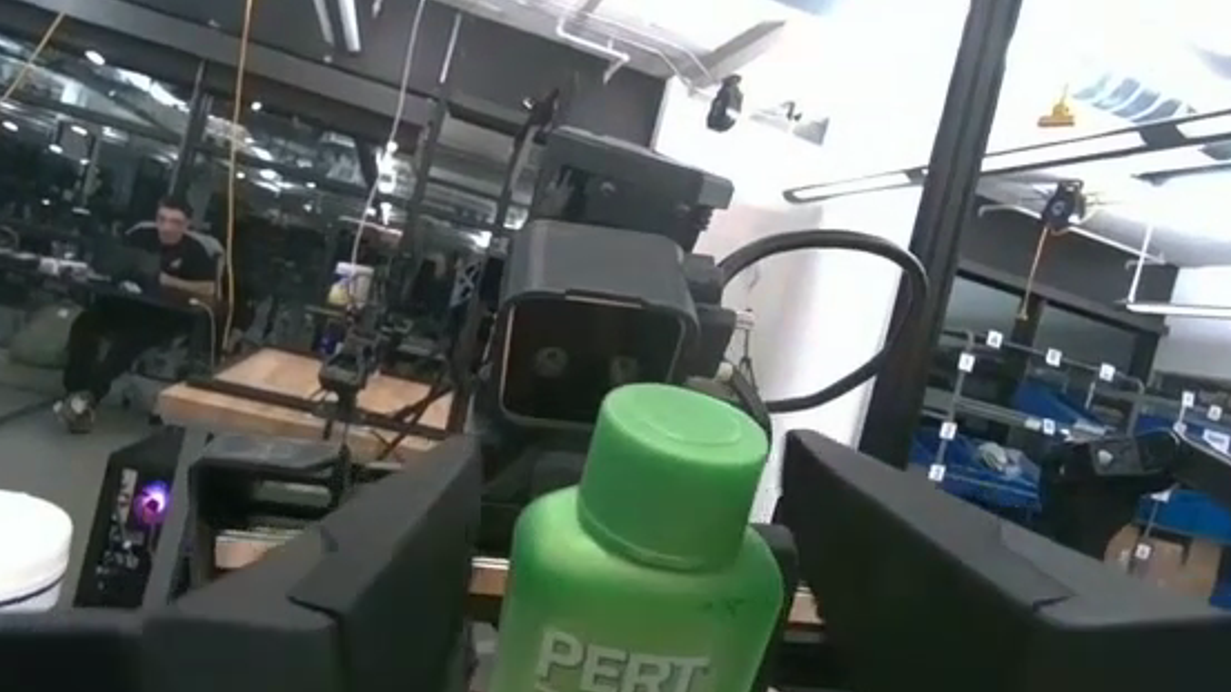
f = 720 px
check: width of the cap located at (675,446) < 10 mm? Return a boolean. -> False
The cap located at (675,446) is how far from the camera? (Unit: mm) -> Roughly 87 mm
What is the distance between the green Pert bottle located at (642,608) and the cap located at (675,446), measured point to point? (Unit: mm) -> Roughly 20 mm
